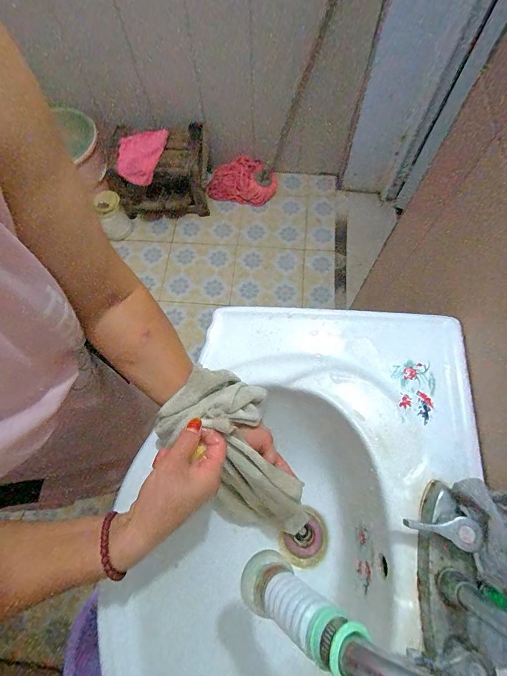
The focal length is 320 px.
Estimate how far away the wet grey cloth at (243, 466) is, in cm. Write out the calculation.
Edge pixels: (174, 394), (307, 521)
Real span ≈ 22.3 cm
Span in pixels = √((307 - 174)² + (521 - 394)²) = 184 px
Depth = focal length × real span / span in pixels = 320 × 22.3 / 184 = 38.8 cm
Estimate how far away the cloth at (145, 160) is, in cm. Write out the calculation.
Edge pixels: (142, 131), (142, 186)
Real span ≈ 22.1 cm
Span in pixels = 186 - 131 = 55 px
Depth = focal length × real span / span in pixels = 320 × 22.1 / 55 = 128.6 cm
